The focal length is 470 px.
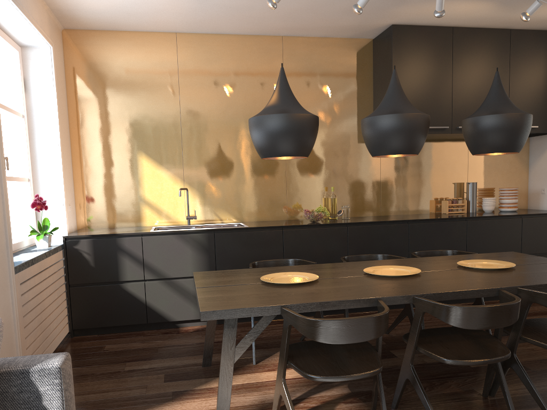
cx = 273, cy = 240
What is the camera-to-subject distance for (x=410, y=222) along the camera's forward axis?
462cm

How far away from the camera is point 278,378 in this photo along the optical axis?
236 cm

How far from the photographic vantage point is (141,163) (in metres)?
4.72

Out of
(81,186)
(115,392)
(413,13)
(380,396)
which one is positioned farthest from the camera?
(81,186)

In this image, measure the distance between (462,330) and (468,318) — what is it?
52 centimetres

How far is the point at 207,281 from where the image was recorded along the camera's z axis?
2.92 metres

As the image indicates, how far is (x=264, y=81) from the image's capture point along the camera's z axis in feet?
16.0

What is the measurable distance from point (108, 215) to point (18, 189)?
16575 millimetres

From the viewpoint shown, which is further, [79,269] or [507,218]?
[507,218]

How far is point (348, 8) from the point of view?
417 cm

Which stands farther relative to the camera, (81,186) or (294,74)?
(294,74)

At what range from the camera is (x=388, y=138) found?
2.74 metres

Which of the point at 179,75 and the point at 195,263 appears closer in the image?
the point at 195,263

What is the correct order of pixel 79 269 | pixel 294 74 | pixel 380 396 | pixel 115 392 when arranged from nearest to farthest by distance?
pixel 380 396 < pixel 115 392 < pixel 79 269 < pixel 294 74

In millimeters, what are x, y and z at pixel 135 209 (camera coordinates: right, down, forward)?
(-1385, -312, 4758)

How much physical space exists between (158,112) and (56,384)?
3.55 metres

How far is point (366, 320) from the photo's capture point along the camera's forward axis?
81.0 inches

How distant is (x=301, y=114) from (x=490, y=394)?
1938 mm

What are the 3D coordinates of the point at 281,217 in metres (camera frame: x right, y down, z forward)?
(0.09, -0.25, 5.06)

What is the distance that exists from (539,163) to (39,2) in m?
5.28

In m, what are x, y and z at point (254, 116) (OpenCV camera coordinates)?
(-0.11, -0.69, 2.64)

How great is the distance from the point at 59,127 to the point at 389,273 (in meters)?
3.07

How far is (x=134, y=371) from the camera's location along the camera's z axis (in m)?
3.29
